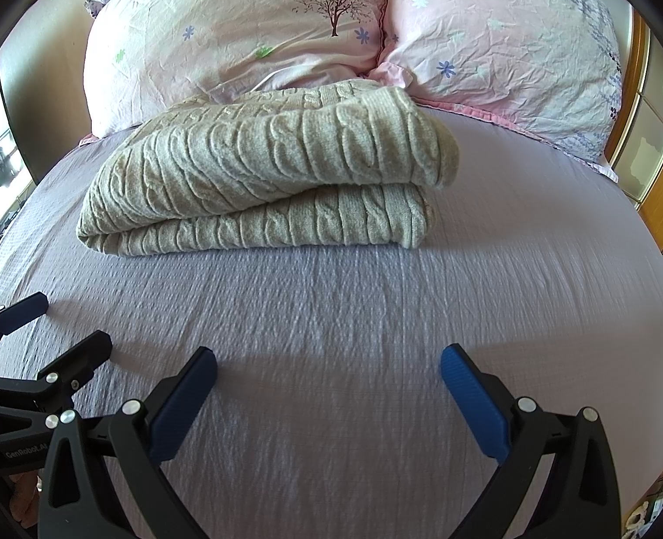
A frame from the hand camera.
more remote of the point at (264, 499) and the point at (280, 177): the point at (280, 177)
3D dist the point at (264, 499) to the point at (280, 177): 5in
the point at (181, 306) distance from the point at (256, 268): 2in
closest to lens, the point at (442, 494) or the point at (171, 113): the point at (442, 494)
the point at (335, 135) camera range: 4in
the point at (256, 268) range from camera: 5in
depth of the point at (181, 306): 5in
